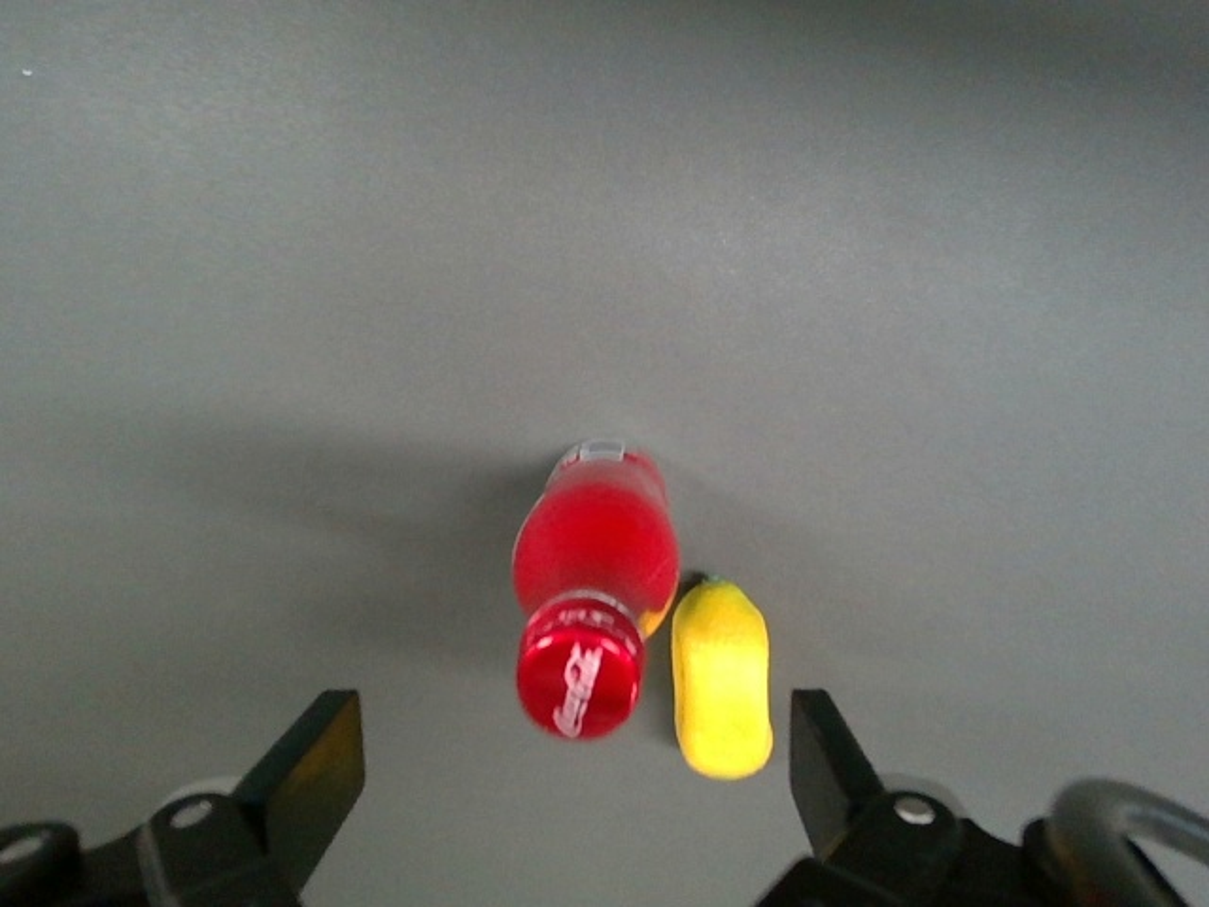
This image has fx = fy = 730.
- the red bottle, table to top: 18 cm
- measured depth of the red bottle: 18 cm
